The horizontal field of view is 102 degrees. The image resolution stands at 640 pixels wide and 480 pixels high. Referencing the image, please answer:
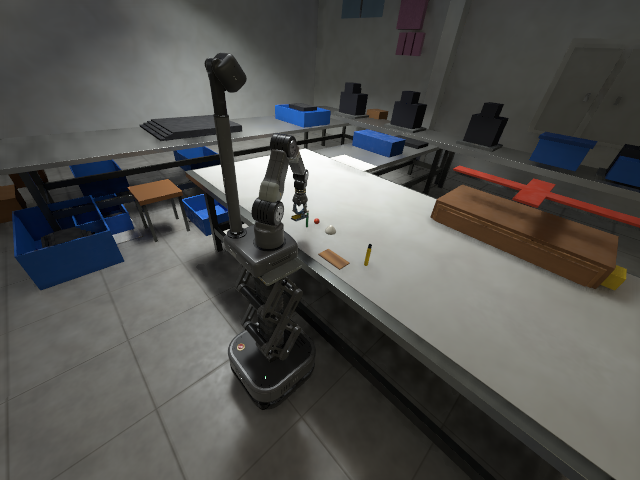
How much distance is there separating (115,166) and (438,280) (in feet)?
15.498

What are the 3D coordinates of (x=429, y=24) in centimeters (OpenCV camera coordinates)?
(199.9, -393.3, 474.6)

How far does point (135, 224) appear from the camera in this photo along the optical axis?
3.040m

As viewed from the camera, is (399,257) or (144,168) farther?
(144,168)

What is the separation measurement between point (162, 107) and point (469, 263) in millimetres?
5893

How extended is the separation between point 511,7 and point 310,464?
609.2cm

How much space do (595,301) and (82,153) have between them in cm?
409.9

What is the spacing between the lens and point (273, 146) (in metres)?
1.042

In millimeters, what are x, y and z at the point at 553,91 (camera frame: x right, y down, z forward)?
(3432, -2182, 3822)

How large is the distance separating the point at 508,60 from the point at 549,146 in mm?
2208

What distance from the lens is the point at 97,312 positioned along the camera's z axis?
2024 mm

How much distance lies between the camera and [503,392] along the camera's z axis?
872mm

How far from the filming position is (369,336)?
201.7cm

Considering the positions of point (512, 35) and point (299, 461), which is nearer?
point (299, 461)

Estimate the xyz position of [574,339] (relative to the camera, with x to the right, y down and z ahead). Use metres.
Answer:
(1.047, 0.410, 1.070)

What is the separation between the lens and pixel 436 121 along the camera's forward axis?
524.3 cm

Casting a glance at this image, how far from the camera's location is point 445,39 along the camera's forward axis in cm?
443.2

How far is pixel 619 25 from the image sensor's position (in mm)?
3296

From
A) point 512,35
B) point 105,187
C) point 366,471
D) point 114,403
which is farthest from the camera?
point 512,35

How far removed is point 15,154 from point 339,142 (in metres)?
5.684

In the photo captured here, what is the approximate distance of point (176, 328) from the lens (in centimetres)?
195.8

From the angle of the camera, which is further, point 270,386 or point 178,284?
point 178,284

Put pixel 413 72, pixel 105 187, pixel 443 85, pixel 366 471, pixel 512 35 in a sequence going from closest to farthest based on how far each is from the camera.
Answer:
1. pixel 366 471
2. pixel 105 187
3. pixel 512 35
4. pixel 443 85
5. pixel 413 72
